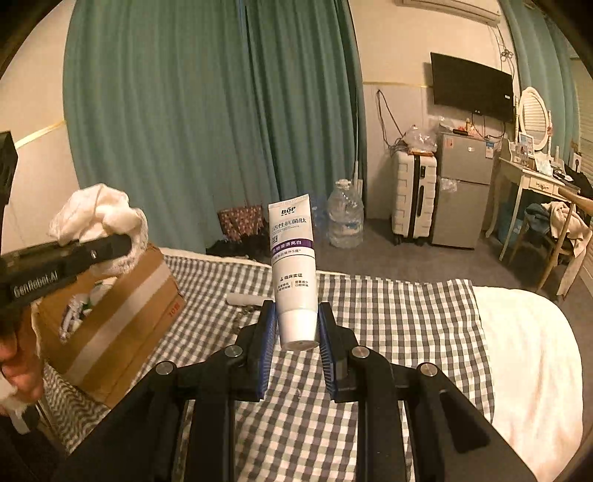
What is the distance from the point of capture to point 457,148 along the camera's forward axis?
3.433ft

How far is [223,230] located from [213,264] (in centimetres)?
128.8

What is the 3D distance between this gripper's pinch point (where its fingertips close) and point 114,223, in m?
0.148

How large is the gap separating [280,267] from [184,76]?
60.94 inches

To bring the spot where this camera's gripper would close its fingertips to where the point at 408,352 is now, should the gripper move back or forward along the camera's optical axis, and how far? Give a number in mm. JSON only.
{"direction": "forward", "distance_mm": 139}

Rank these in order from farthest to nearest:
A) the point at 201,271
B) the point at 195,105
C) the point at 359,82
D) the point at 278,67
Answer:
the point at 278,67
the point at 359,82
the point at 195,105
the point at 201,271

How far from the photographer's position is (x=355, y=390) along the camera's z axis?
64mm

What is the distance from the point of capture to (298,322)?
9.1 cm

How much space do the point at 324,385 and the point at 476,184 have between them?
60.11 inches

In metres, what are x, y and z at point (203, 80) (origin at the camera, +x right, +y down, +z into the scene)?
(-0.627, -1.144, 1.145)

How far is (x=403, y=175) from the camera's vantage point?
4.167ft

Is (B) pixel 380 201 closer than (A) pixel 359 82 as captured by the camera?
No

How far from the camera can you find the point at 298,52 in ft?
4.566

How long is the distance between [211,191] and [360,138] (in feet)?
3.994

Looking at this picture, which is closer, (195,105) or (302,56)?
(195,105)

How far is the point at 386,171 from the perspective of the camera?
1664mm

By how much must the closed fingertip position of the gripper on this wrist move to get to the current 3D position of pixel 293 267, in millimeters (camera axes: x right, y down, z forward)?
(-2, -28, -22)

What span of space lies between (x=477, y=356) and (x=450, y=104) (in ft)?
5.636

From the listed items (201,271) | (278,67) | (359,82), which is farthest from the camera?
(278,67)

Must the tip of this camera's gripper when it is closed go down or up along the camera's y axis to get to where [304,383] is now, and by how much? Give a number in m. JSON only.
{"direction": "down", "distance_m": 0.138}

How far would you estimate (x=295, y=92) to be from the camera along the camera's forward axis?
160.6cm

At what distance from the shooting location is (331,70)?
1405 millimetres

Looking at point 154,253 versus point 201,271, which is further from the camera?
point 201,271

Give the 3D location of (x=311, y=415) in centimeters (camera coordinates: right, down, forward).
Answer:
(1.9, 19.8, 22.1)

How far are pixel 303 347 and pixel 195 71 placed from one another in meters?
1.676

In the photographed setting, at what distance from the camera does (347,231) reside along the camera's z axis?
1499 mm

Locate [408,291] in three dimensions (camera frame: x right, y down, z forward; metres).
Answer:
(0.192, 0.073, 0.354)
